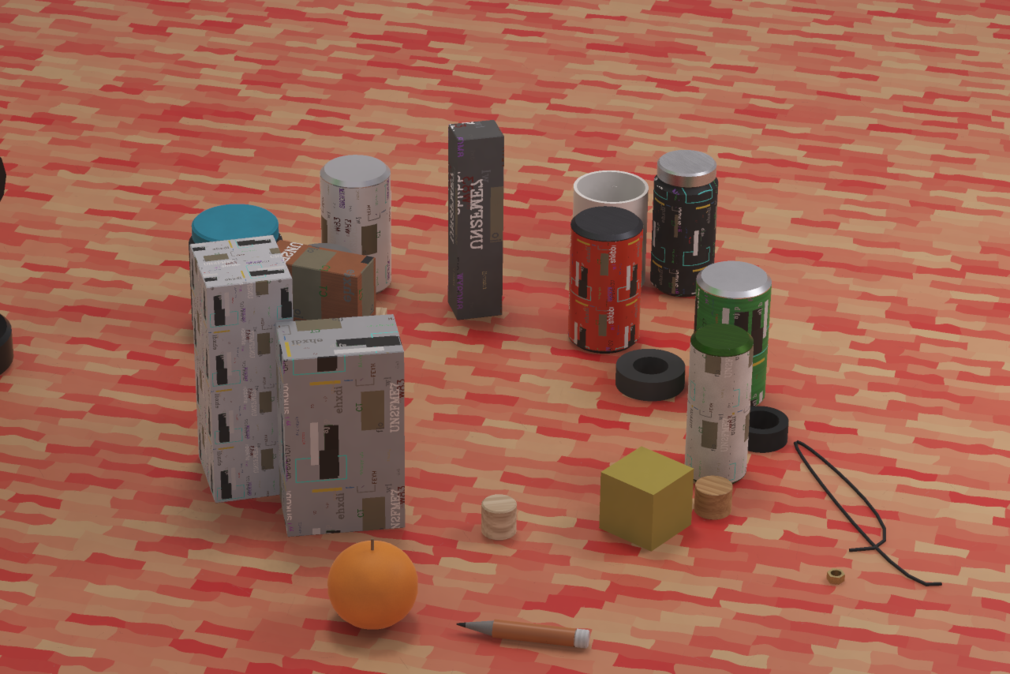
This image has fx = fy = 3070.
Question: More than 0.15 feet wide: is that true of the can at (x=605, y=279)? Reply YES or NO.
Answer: YES

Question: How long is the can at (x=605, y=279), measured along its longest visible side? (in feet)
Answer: 0.4

